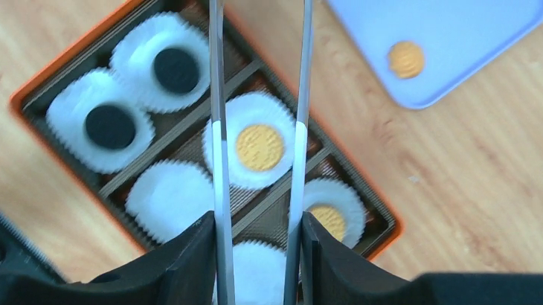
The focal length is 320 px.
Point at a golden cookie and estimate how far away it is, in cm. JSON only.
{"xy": [258, 143], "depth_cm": 32.7}
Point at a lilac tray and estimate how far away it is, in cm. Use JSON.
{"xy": [462, 30], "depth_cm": 35.8}
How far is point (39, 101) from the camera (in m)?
0.282
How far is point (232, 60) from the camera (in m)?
0.327
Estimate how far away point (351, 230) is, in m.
0.337
